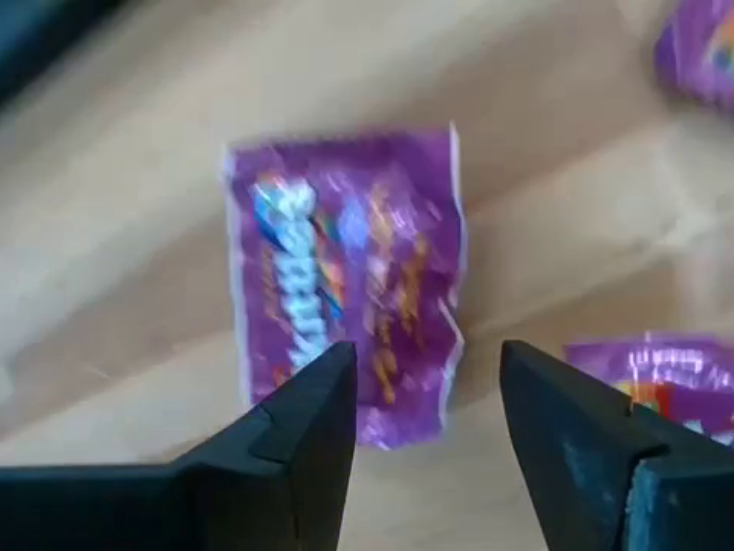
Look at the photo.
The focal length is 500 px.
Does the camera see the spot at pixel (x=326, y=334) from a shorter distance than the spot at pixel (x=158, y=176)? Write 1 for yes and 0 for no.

1

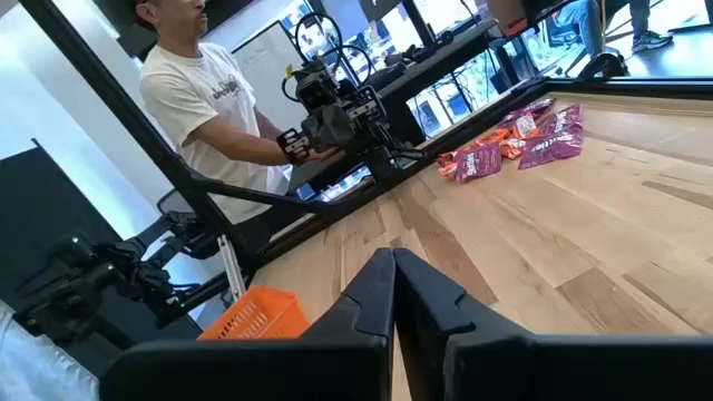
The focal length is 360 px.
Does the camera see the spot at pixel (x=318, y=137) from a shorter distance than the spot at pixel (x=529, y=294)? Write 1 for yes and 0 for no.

0

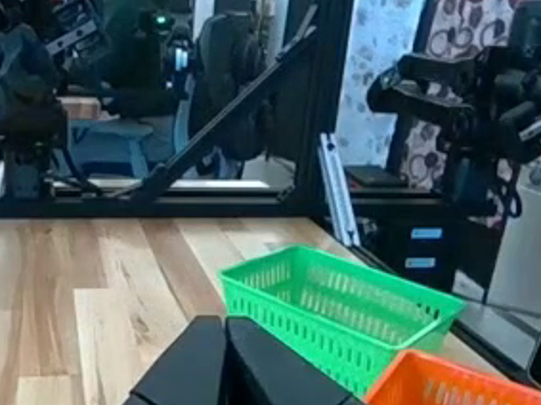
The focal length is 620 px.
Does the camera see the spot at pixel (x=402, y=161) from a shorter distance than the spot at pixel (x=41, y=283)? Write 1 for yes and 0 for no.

0

